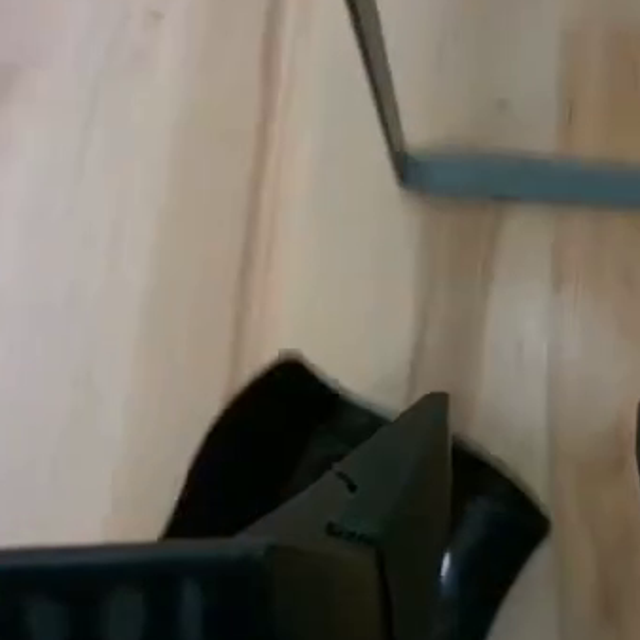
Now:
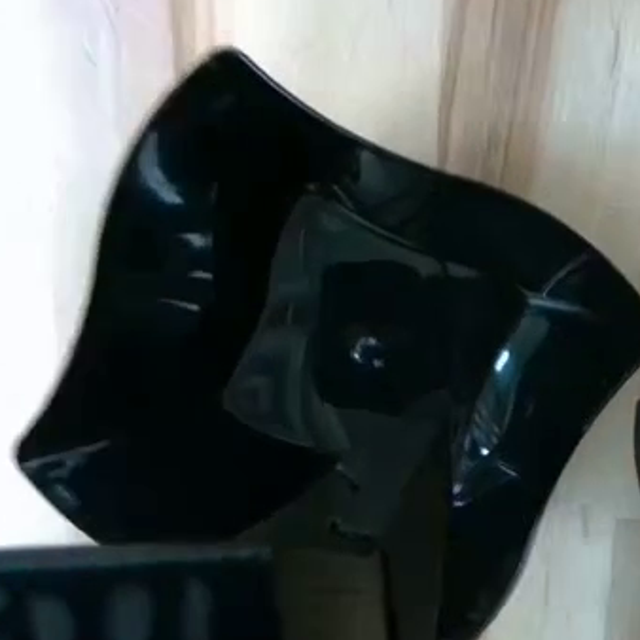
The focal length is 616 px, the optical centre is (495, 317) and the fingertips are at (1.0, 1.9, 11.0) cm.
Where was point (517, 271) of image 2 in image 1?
[462, 483]
